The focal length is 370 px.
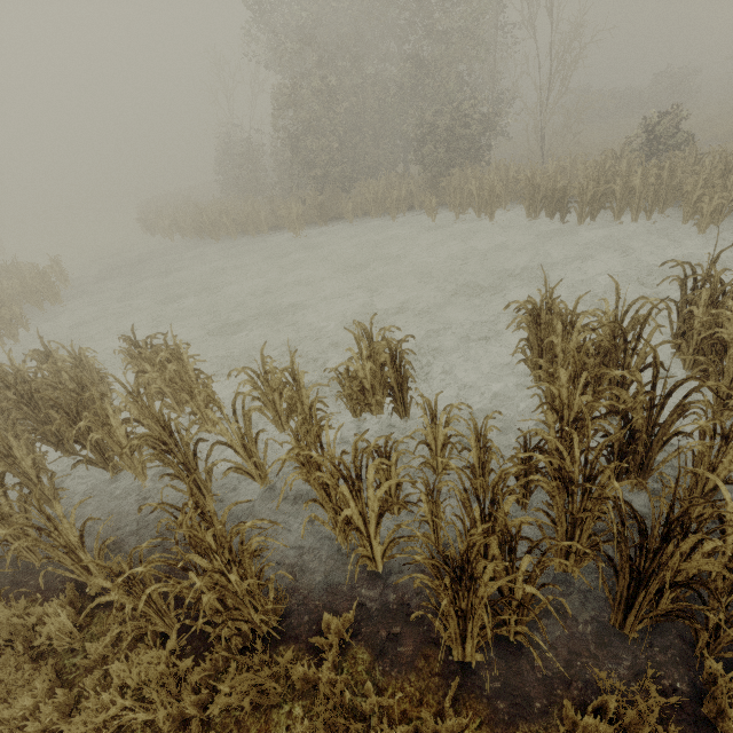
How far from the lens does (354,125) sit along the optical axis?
70.7 ft

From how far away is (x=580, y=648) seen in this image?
3309 millimetres

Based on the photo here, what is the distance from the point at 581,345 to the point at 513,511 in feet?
9.26

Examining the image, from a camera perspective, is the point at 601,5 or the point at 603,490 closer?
the point at 603,490

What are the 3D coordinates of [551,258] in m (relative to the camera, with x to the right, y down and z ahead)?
(5.58, -3.27, 11.06)

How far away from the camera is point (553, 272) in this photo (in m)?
10.2

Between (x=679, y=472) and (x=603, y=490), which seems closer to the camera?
(x=679, y=472)

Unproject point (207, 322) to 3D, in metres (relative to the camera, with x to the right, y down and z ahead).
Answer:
(-5.14, -1.43, 11.88)

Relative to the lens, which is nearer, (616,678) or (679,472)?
(679,472)

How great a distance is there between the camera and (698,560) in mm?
2561

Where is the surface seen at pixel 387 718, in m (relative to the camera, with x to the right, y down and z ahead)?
(0.18, 3.00, 3.12)

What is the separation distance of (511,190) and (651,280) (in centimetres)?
930

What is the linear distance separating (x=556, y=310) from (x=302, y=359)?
18.0 ft

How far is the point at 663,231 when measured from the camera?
36.3ft

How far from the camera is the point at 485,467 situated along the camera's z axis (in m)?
4.44

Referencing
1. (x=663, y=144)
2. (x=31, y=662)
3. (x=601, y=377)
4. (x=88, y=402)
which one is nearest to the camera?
(x=31, y=662)

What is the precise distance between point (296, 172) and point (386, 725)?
91.5 ft

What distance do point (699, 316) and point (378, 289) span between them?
7.89 meters

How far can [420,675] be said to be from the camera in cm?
333

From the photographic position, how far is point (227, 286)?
1459cm

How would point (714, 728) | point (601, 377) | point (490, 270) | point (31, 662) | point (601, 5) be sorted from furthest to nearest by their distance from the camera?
point (601, 5)
point (490, 270)
point (601, 377)
point (31, 662)
point (714, 728)

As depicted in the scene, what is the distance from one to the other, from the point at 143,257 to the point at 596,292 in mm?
23581

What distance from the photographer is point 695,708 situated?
9.43 ft
